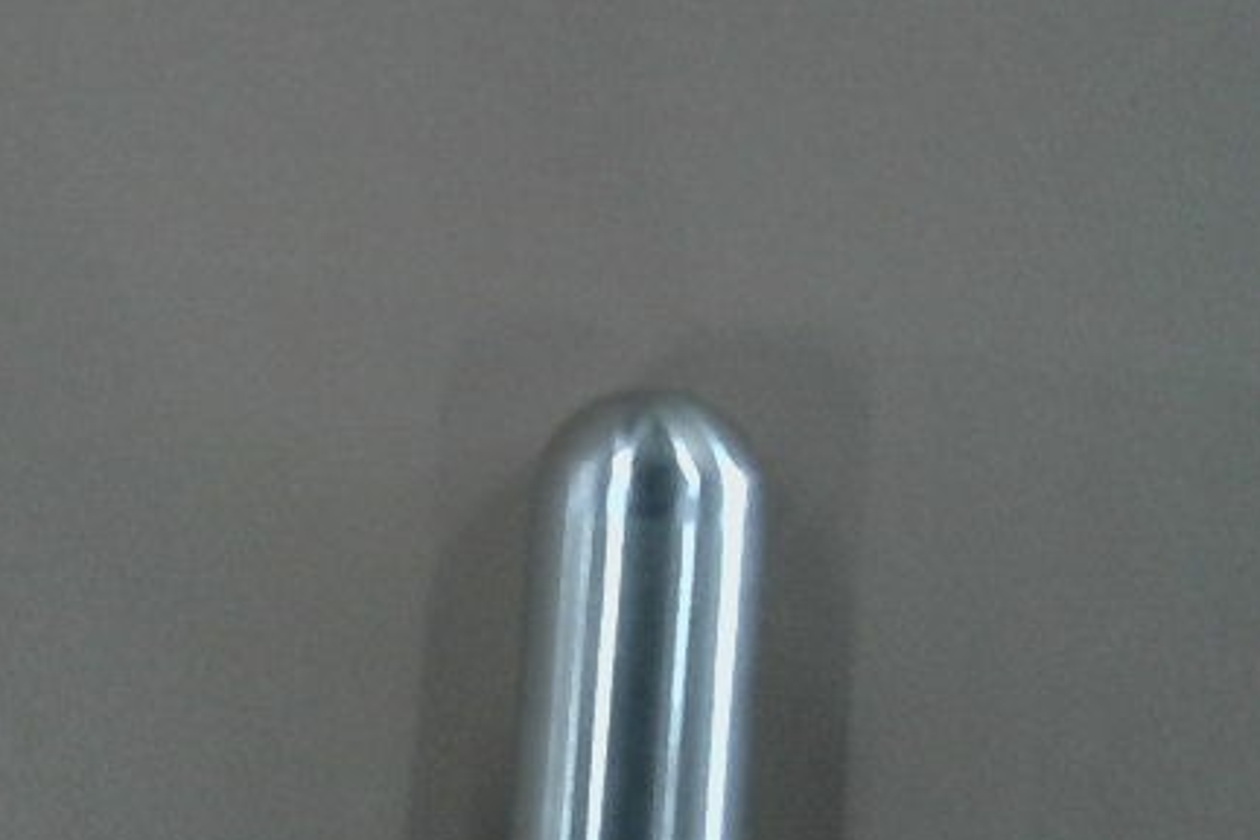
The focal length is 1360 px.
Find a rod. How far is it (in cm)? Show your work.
Position in the image: (646, 561)
Opposite edges: (524, 761), (743, 776)
Apparent span = sqrt((743 - 524)^2 + (776 - 761)^2) = 220 px
Real span ≈ 2.2 cm
Distance = focal length * real span / apparent span = 1360 * 2.2 / 220 = 13.6 cm
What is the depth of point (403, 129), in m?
0.152
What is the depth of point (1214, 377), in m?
0.156
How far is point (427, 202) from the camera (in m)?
0.152
